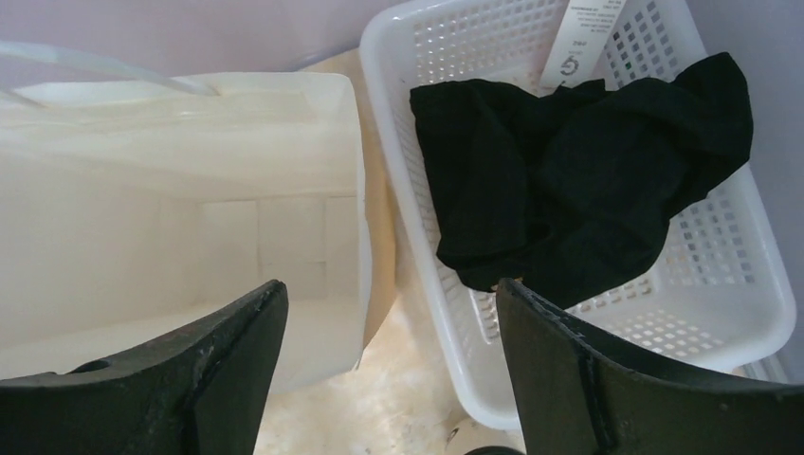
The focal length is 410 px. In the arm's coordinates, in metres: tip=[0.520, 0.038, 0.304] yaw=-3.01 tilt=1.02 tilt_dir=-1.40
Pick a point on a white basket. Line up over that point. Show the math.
White basket: pixel (488, 384)
Going straight down, the gripper lands at: (412, 291)
Gap right in the picture ≈ 0.064 m
Gap up in the picture ≈ -0.075 m
Picture right, in the arm's axes = (cos(yaw), sin(yaw)) = (cos(-3.01), sin(-3.01)) = (-0.991, -0.131)
Picture up, in the arm's axes = (-sin(yaw), cos(yaw)) = (0.131, -0.991)
Move = gap right × picture right + gap up × picture up = 0.064 × (-0.991, -0.131) + (-0.075) × (0.131, -0.991) = (-0.073, 0.066) m
Target = tip + move = (0.520, 0.038) + (-0.073, 0.066) = (0.447, 0.104) m
Distance to move = √((-0.073)² + 0.066²) = 0.098 m
Lined up already (within 0.02 m)? 0.098 ≥ 0.02, so no
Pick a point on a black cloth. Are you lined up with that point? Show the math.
Black cloth: pixel (588, 171)
Going straight down, the gripper lands at: (412, 291)
Gap right in the picture ≈ 0.137 m
Gap up in the picture ≈ 0.091 m
Picture right, in the arm's axes = (cos(yaw), sin(yaw)) = (cos(-3.01), sin(-3.01)) = (-0.991, -0.131)
Picture up, in the arm's axes = (-sin(yaw), cos(yaw)) = (0.131, -0.991)
Move = gap right × picture right + gap up × picture up = 0.137 × (-0.991, -0.131) + 0.091 × (0.131, -0.991) = (-0.124, -0.108) m
Target = tip + move = (0.520, 0.038) + (-0.124, -0.108) = (0.396, -0.070) m
Distance to move = √((-0.124)² + (-0.108)²) = 0.164 m
Lined up (within 0.02 m)? 0.164 ≥ 0.02, so no
